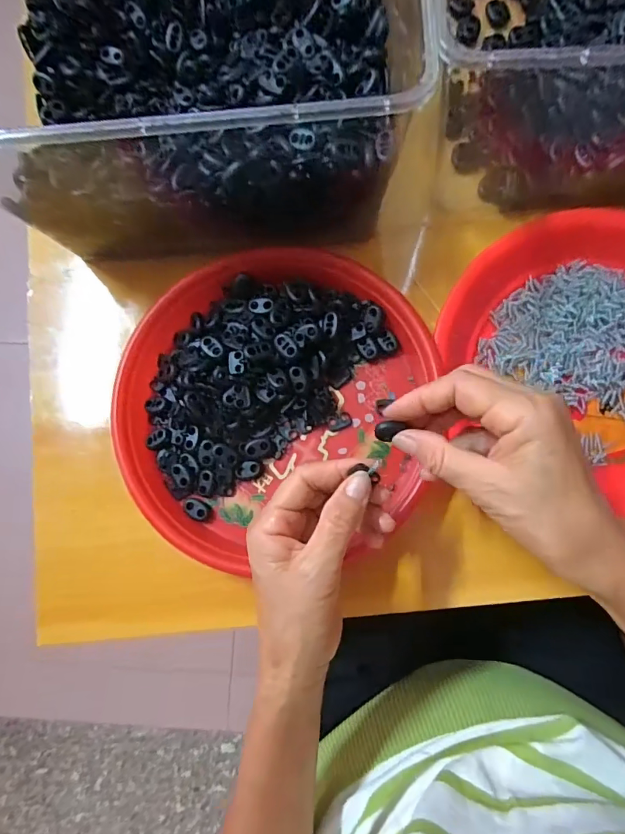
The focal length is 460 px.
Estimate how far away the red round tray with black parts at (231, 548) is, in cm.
34.9
